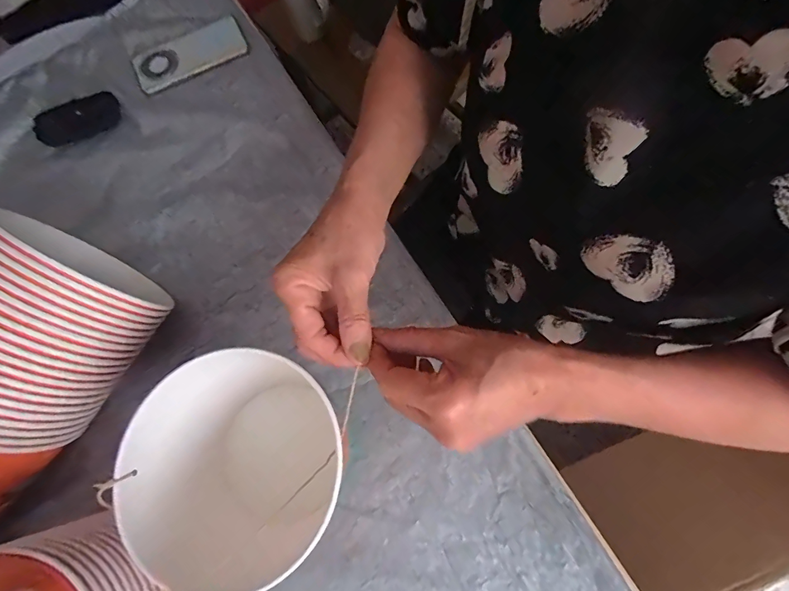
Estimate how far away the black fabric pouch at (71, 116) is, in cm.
53.1
